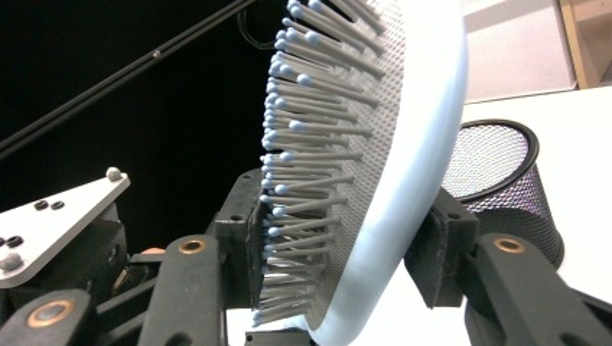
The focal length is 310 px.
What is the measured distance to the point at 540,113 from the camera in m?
0.367

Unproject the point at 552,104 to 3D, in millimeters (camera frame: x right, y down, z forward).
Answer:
(299, -84, 375)

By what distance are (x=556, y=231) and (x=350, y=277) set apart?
224 mm

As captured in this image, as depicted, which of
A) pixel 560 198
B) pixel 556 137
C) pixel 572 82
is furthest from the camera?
pixel 572 82

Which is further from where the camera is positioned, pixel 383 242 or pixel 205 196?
pixel 205 196

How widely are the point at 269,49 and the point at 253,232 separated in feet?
4.761

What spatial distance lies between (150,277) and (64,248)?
51 mm

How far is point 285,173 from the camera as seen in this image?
0.085 meters

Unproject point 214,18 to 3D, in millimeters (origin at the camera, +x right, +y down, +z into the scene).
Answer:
(-354, -613, 1225)

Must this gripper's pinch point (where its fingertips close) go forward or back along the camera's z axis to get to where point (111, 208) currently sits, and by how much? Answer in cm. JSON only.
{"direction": "forward", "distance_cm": 4.3}

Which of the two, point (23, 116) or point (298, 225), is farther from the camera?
point (23, 116)

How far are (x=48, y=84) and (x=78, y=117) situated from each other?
123mm

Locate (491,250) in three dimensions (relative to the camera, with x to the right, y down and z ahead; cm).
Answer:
(4.1, 1.7, 6.8)

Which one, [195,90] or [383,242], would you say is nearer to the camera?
[383,242]

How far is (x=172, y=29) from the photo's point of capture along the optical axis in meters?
1.163

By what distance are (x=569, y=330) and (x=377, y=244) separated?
3.7 cm

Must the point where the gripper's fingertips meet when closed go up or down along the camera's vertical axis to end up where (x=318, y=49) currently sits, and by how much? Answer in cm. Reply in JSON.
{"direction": "up", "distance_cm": 4.0}

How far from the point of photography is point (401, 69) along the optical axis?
0.067 metres

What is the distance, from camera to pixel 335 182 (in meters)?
0.081

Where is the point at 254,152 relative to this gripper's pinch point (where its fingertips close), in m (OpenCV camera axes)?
(-0.231, -0.105, 1.290)

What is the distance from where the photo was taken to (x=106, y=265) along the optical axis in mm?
143

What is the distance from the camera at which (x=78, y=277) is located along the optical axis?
0.126 metres

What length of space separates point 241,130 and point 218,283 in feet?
4.419

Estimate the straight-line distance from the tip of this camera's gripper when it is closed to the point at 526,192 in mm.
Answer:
153

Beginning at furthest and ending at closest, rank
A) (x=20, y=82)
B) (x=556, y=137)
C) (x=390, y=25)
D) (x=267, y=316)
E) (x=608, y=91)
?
1. (x=20, y=82)
2. (x=608, y=91)
3. (x=556, y=137)
4. (x=267, y=316)
5. (x=390, y=25)

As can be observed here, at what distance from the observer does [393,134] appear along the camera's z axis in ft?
0.228

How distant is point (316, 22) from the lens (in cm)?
7.8
